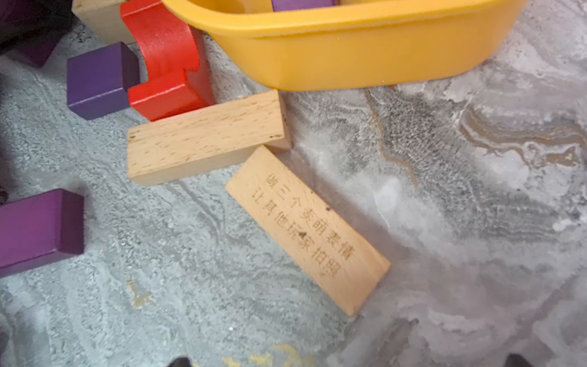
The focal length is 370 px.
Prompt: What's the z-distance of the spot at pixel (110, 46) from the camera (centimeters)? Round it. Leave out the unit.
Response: 21

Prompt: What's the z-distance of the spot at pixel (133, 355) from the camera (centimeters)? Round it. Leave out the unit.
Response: 17

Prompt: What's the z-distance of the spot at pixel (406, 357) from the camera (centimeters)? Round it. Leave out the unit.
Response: 14

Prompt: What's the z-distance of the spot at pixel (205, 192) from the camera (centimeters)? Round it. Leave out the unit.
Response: 19

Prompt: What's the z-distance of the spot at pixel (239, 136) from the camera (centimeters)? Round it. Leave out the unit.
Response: 17

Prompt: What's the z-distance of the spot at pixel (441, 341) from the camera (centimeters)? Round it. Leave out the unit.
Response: 14

